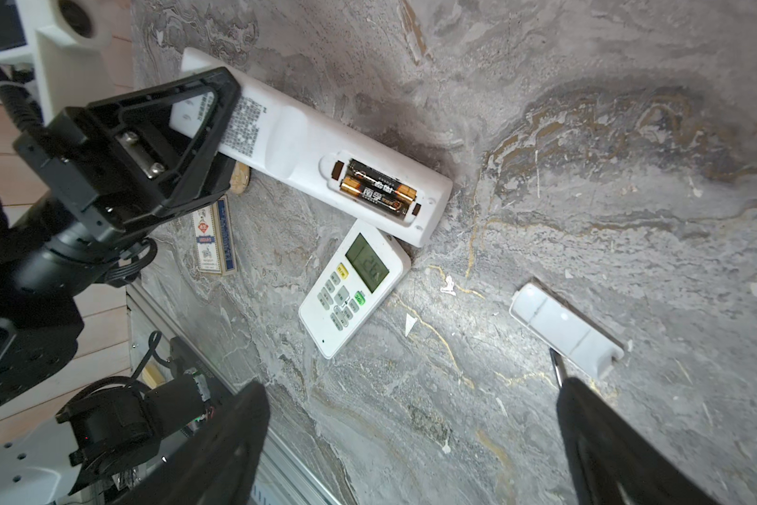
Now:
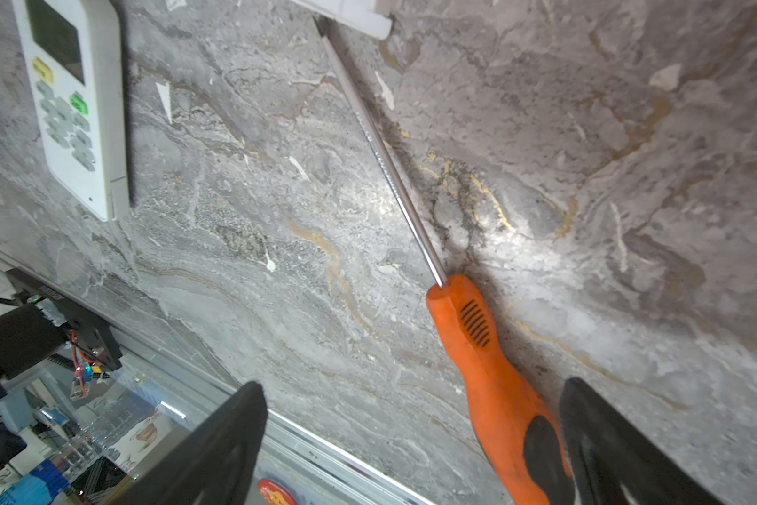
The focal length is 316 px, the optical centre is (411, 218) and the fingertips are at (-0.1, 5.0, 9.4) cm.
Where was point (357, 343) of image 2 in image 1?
out of view
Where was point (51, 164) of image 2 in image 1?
[302, 310]
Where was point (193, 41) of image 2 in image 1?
[450, 311]
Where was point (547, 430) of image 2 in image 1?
out of view
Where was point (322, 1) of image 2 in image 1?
[558, 345]
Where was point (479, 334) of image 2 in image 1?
out of view
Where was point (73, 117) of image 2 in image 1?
[348, 300]
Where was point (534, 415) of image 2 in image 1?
out of view
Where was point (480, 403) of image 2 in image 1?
out of view
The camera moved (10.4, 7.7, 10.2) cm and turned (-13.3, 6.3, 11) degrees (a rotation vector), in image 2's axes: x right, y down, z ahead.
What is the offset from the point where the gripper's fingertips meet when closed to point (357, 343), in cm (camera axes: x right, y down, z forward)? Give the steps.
Match in image 1: out of view, so can't triangulate
Depth ~ 17.4 cm
Right of the camera ~ -2.9 cm
Down from the camera ~ 6.5 cm
From the fingertips = (right, down, depth) - fingertips = (-2.9, 6.5, 17.4) - (-0.1, 5.0, 9.4) = (-2.8, 1.5, 8.0) cm
If I closed now, would that point be between the fingertips? no
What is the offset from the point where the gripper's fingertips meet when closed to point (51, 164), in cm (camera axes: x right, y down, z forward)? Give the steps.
Match in image 1: (302, 310)
Lens distortion: small
With the camera's turn undone = (302, 310) rotated by (13.3, -6.3, -11) degrees = (281, 259)
Shift in x = 281 - 51 = 230 px
Pixels from centre = 281 - 411 = -130 px
Depth = (focal length * move right - pixels from centre * move ahead) / shift = (316 * 10.4 - (-130) * 10.2) / 230 = (3286.4 - (-1326)) / 230 = 4612.4 / 230 = 20.1 cm
Right of the camera ~ -23.0 cm
Down from the camera ~ -3.3 cm
From the fingertips = (right, down, depth) - fingertips = (-23.0, -3.3, 20.1) - (-0.1, 5.0, 9.4) = (-22.9, -8.3, 10.7) cm
If I closed now, would that point be between the fingertips? no
